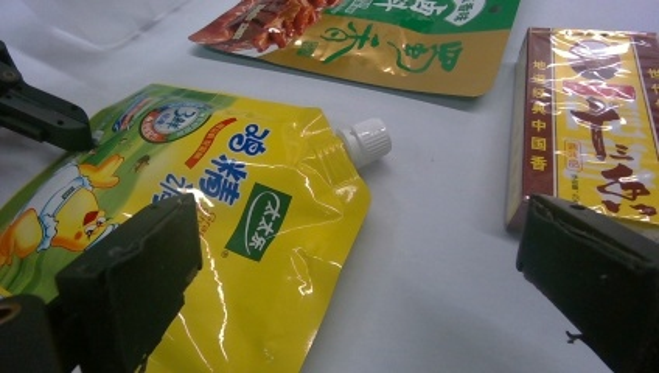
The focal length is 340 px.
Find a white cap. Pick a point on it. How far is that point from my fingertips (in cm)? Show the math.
Where the fingertips would meet: at (355, 205), depth ≈ 11.2 cm
White cap: at (366, 142), depth ≈ 16.2 cm
Forward = object depth - fingertip depth = 16.2 - 11.2 = 5.0 cm
Right of the fingertips ≈ 0.9 cm
Down from the fingertips ≈ -2.8 cm
Distance = sqrt(forward^2 + right^2 + down^2) = sqrt(5.0^2 + 0.9^2 + (-2.8)^2) = 5.8 cm
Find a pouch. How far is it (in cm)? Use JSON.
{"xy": [233, 226], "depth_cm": 15.2}
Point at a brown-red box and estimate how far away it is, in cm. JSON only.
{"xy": [591, 132], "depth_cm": 14.2}
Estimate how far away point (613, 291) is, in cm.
6.4
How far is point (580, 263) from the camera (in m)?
0.07
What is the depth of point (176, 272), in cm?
7.6
